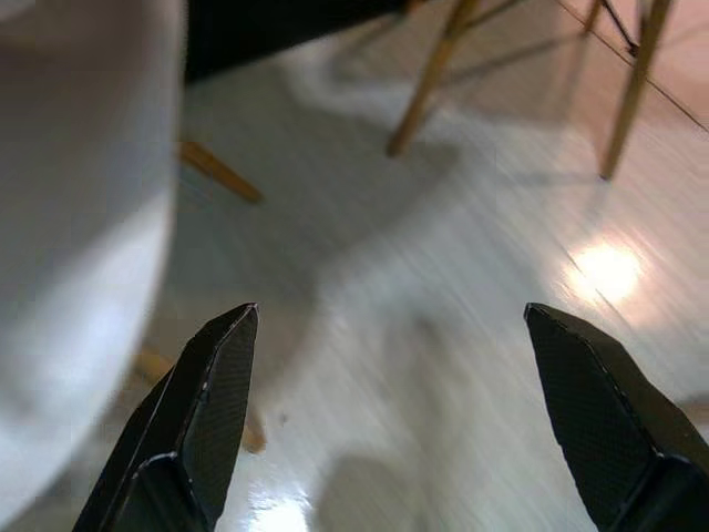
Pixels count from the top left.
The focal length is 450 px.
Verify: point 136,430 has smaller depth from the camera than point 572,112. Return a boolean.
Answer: true
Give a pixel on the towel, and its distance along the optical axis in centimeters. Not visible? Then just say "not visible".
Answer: not visible
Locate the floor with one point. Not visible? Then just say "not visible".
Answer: 442,288
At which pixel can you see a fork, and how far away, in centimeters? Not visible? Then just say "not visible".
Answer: not visible
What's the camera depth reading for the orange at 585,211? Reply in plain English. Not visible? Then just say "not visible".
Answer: not visible
